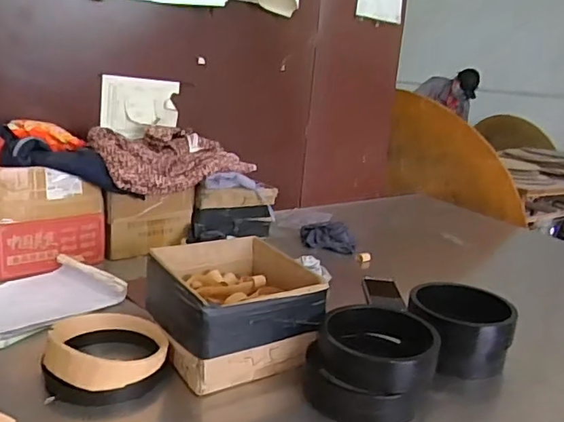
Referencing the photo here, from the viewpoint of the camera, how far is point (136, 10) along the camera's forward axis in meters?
1.321

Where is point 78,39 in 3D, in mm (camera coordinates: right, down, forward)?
(-499, -421, 1290)

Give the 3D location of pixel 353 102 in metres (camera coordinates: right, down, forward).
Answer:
(0.257, -0.390, 1.882)

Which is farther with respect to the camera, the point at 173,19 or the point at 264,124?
the point at 264,124

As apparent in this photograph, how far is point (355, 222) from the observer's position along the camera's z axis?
178.8 cm

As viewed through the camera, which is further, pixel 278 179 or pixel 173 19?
pixel 278 179

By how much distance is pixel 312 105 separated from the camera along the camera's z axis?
70.26 inches

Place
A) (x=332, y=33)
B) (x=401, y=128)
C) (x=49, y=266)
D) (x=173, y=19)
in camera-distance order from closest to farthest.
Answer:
(x=49, y=266), (x=173, y=19), (x=332, y=33), (x=401, y=128)

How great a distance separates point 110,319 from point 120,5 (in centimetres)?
81.5

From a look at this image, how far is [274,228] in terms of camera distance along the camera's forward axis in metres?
1.529

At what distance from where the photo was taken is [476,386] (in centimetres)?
89.3

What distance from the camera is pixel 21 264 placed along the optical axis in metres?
1.120

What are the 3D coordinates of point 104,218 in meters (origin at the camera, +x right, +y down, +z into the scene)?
(-0.408, 0.016, 1.213)

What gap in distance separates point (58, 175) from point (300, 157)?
2.936ft

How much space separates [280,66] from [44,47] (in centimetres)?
68.7

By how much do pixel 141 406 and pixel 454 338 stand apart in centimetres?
53.6

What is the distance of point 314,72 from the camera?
1749mm

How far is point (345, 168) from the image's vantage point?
1964 mm

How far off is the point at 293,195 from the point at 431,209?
469 millimetres

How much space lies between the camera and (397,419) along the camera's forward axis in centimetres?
79.4

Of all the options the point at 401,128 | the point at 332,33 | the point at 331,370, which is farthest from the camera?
the point at 401,128

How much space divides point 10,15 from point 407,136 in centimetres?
151.5

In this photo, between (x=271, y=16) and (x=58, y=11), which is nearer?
(x=58, y=11)
